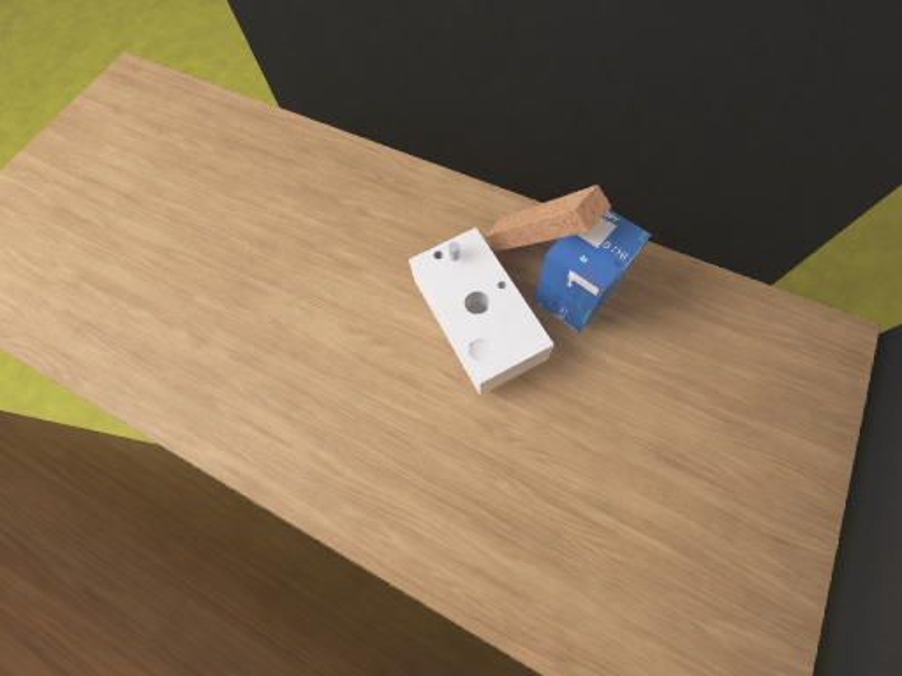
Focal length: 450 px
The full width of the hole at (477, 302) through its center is 3 cm.
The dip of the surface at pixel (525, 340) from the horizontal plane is 0°.
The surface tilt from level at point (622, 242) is 0°.
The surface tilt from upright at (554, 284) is 0°.
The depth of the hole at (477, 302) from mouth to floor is 3 cm.
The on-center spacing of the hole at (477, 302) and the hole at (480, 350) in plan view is 7 cm.
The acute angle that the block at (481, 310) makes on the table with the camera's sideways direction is 62°.
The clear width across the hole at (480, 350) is 3 cm.
